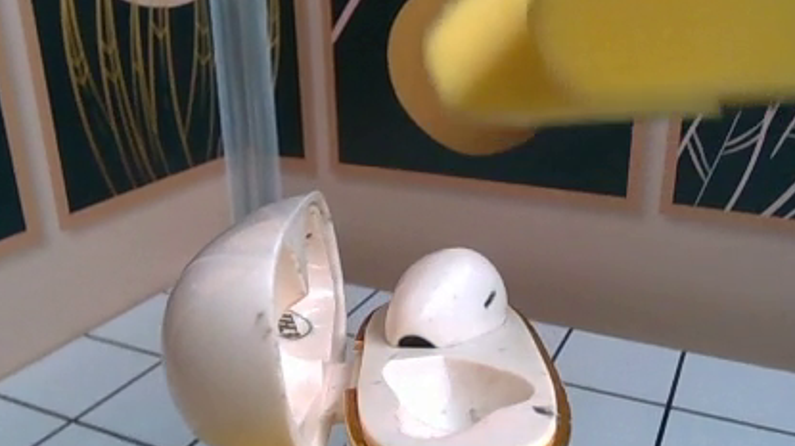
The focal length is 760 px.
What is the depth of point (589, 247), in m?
0.73
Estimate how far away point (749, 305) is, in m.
0.69
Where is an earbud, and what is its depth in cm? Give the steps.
Position in the image: (449, 299)
Edges: (391, 298), (506, 298)
Size in pixels = 506 − 391 = 115 px
Physical size ≈ 1.5 cm
Distance from the camera = focal length × physical size / size in pixels = 760 × 1.5 / 115 = 9.9 cm
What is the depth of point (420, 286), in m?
0.09
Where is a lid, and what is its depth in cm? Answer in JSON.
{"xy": [253, 330], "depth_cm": 6.3}
